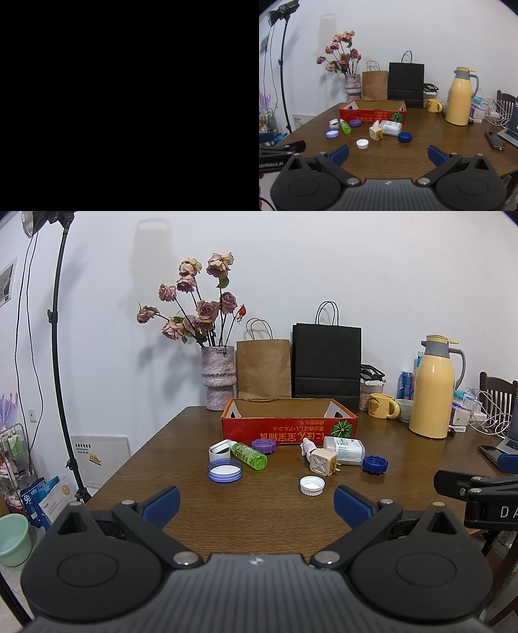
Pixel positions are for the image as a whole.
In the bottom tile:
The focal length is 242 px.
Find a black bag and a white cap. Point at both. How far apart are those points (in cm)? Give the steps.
Black bag: at (325, 362), depth ~ 83.3 cm
White cap: at (312, 485), depth ~ 38.3 cm
Gap across the image ~ 36.8 cm
Depth gap = 83.3 - 38.3 = 45.0 cm
Total distance = sqrt(gap across the image**2 + depth gap**2) = sqrt(36.8**2 + 45.0**2) = 58.1 cm
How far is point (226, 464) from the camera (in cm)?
47.1
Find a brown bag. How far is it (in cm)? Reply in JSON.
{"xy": [263, 369], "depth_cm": 89.3}
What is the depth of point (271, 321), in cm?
89.5
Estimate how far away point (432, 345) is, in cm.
55.2
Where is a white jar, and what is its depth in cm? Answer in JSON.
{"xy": [218, 449], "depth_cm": 47.4}
